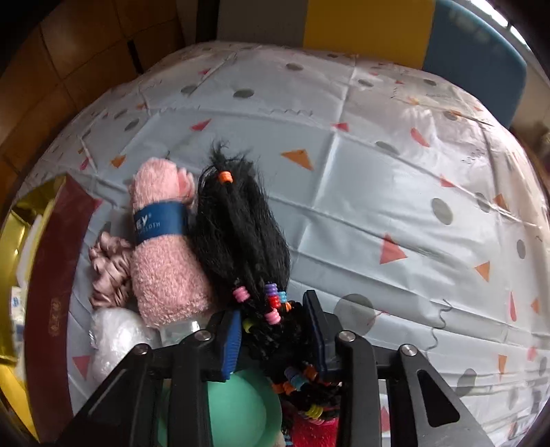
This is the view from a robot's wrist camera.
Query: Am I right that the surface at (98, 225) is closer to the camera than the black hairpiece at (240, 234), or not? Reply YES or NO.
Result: NO
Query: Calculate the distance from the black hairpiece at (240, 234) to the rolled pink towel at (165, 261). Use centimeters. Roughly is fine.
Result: I'd say 5 cm.
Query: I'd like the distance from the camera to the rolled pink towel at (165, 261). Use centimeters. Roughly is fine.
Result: Approximately 10 cm.
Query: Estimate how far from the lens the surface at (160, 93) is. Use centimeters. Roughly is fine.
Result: Approximately 27 cm.
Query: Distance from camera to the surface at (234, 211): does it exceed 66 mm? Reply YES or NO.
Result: YES
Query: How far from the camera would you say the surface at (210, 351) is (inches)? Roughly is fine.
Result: It's 3 in away.
